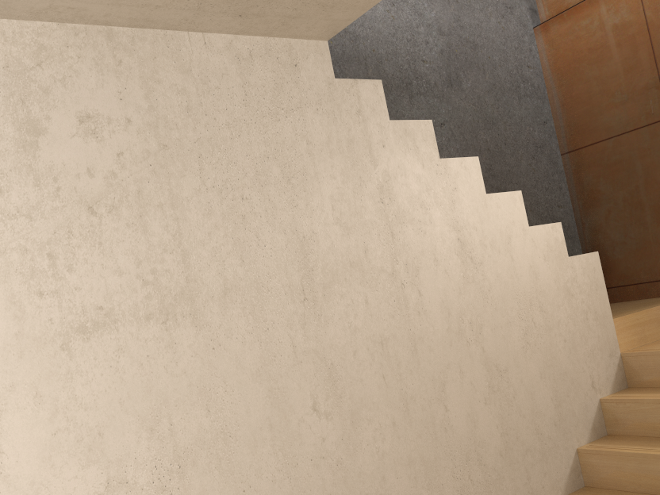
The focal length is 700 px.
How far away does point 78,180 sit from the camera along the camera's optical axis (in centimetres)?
224

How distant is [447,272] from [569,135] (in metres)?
2.35

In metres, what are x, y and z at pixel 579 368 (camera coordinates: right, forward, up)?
(1.22, 3.46, -0.59)

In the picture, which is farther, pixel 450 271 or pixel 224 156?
pixel 450 271

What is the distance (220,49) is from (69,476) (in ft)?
5.14

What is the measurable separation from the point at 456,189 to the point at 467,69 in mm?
1693

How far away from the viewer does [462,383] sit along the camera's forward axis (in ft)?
9.88

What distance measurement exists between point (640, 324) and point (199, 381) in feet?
8.42

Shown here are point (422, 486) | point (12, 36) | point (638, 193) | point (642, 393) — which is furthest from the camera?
point (638, 193)

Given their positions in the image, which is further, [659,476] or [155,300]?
[659,476]

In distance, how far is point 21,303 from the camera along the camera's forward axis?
207 cm

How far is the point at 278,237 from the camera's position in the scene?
2.62 metres

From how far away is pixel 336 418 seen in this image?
2624 mm

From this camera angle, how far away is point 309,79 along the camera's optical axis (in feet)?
9.31

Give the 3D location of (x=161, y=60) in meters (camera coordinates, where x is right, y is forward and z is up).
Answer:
(-0.59, 2.48, 0.66)

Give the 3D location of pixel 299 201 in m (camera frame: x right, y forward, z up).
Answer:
(-0.12, 2.70, 0.18)

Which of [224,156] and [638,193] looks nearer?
[224,156]

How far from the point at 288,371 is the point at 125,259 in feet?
2.33

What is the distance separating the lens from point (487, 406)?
307 cm

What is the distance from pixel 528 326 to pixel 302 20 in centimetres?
173

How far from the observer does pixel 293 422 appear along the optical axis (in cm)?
252

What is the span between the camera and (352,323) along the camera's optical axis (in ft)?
9.00

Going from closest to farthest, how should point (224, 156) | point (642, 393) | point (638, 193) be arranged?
point (224, 156), point (642, 393), point (638, 193)
